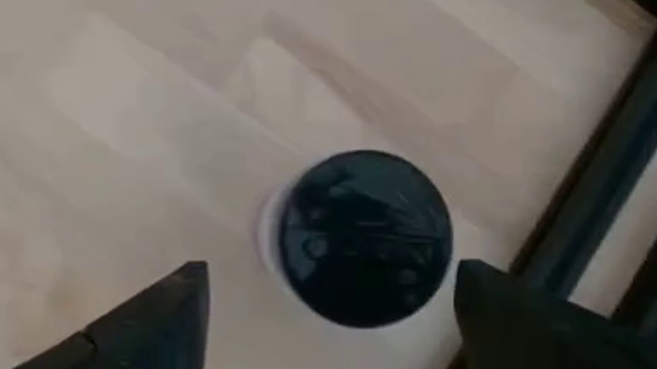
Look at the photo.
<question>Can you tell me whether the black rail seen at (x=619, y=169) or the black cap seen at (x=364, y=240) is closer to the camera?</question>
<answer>The black cap is closer to the camera.</answer>
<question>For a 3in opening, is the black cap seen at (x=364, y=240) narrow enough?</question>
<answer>Yes.</answer>
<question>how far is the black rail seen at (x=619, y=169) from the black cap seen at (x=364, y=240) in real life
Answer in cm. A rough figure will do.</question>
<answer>Close to 18cm.</answer>
